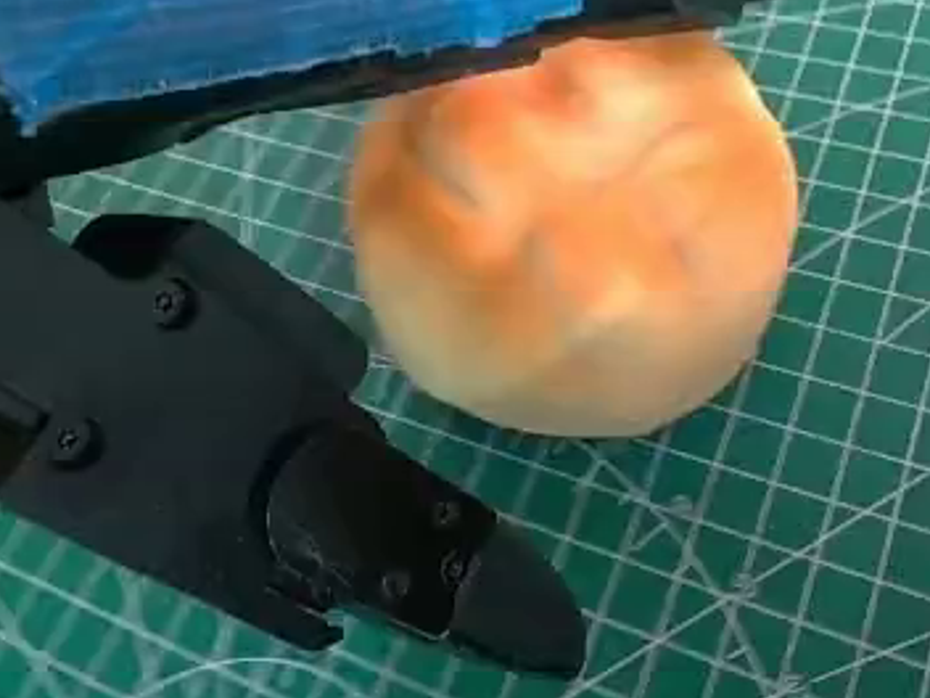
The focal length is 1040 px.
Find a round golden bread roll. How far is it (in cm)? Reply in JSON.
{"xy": [572, 236], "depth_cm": 14.9}
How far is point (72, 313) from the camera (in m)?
0.08
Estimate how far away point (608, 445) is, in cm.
17.9
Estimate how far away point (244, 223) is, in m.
0.22
